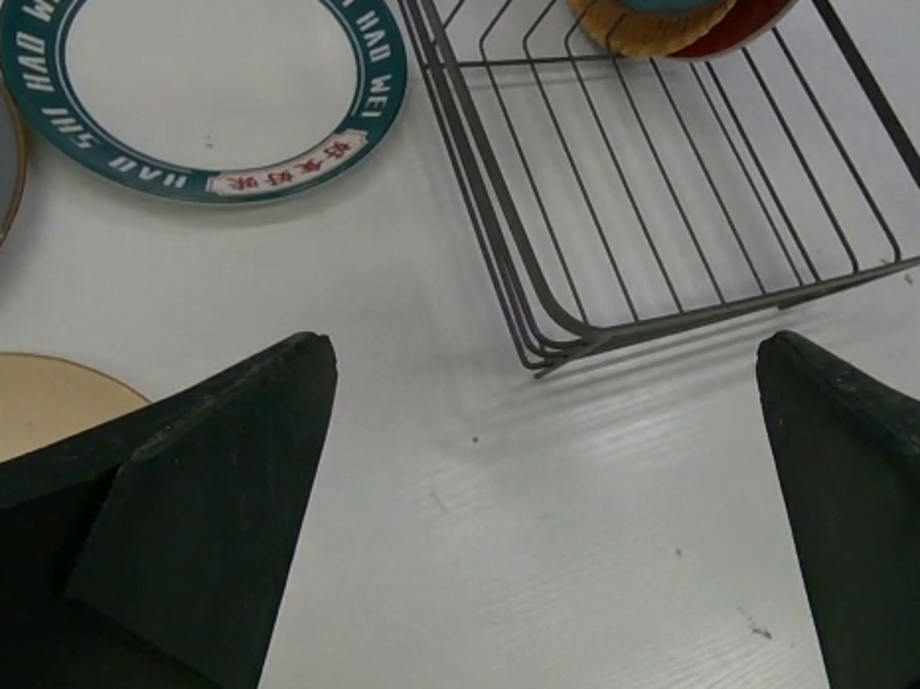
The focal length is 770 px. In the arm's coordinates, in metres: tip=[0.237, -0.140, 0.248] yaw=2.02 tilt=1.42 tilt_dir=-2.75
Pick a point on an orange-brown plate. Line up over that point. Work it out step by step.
Orange-brown plate: at (620, 20)
Going straight down, the gripper lands at: (385, 544)
Offset right in the image ≈ 0.108 m
Offset up in the image ≈ 0.324 m
Image right, in the arm's axes = (cos(yaw), sin(yaw)) = (cos(2.02), sin(2.02)) = (-0.434, 0.901)
Image up, in the arm's axes = (-sin(yaw), cos(yaw)) = (-0.901, -0.434)
Move = offset right · image right + offset up · image up = 0.108 · (-0.434, 0.901) + 0.324 · (-0.901, -0.434) = (-0.339, -0.043) m
Target = tip + move = (0.237, -0.140) + (-0.339, -0.043) = (-0.102, -0.183) m
Distance to move = √((-0.339)² + (-0.043)²) = 0.342 m
Lined up before the move (within 0.02 m)? 0.342 ≥ 0.02, so no
